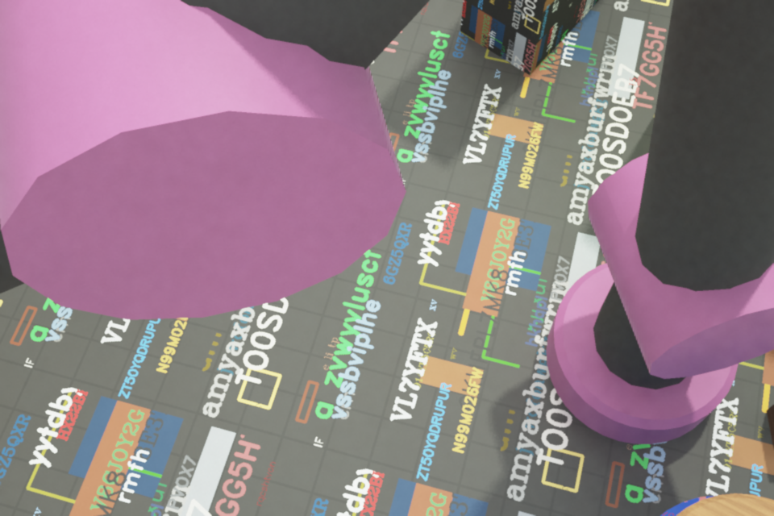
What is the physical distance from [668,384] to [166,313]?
0.335 meters

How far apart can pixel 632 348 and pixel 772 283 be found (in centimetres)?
9.4

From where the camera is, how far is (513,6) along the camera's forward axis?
1.837ft

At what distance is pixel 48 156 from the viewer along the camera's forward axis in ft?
0.473

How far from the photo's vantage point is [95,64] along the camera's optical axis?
0.146 m

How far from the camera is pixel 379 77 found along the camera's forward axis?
600 mm

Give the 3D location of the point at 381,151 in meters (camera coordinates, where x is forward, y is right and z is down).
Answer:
(0.161, -0.001, -0.018)

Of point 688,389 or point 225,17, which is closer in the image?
point 225,17

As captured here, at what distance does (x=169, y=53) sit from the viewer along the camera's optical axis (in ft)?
0.478

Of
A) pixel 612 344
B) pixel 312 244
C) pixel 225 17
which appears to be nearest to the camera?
pixel 225 17

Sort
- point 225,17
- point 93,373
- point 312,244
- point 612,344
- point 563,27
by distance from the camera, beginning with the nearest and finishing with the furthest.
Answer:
point 225,17
point 312,244
point 612,344
point 93,373
point 563,27

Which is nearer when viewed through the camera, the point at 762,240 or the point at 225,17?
the point at 225,17

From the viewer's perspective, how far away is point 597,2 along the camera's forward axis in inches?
24.59

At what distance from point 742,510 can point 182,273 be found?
241mm

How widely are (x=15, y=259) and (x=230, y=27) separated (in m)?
0.056

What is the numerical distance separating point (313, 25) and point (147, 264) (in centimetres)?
5.6

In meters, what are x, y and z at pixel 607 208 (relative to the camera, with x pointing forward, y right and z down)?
(0.400, 0.094, -0.021)

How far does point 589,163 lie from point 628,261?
19.2 cm

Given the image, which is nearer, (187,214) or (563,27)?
(187,214)

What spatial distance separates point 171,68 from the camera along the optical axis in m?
0.144

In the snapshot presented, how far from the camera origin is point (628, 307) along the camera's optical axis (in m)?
0.396

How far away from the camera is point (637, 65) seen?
60.3 cm

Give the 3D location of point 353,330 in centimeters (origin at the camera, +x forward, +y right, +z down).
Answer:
(52.4, -1.9, 4.1)
